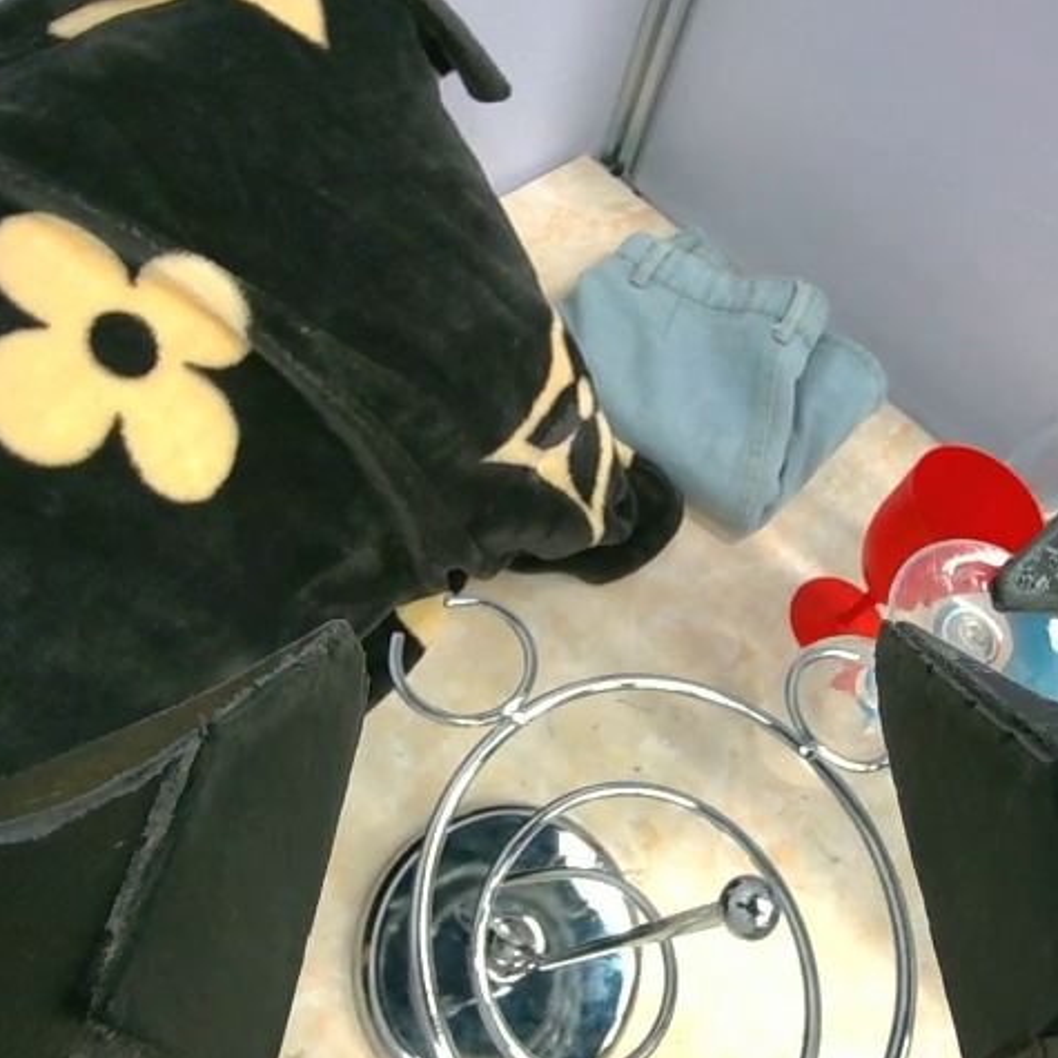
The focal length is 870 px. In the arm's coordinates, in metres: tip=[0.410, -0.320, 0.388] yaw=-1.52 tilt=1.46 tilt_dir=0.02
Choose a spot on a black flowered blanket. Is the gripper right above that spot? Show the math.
Black flowered blanket: at (159, 330)
Going straight down, the gripper lands at: (469, 920)
Error right in the image ≈ -0.144 m
Error up in the image ≈ 0.169 m
Image right, in the arm's axes = (cos(yaw), sin(yaw)) = (cos(-1.52), sin(-1.52)) = (0.051, -0.999)
Image up, in the arm's axes = (-sin(yaw), cos(yaw)) = (0.999, 0.051)
Move = error right · image right + error up · image up = -0.144 · (0.051, -0.999) + 0.169 · (0.999, 0.051) = (0.161, 0.152) m
Goal = tip + move = (0.410, -0.320) + (0.161, 0.152) = (0.571, -0.168) m
Length of the move = √(0.161² + 0.152²) = 0.221 m
Lined up (within 0.02 m)? 0.221 ≥ 0.02, so no
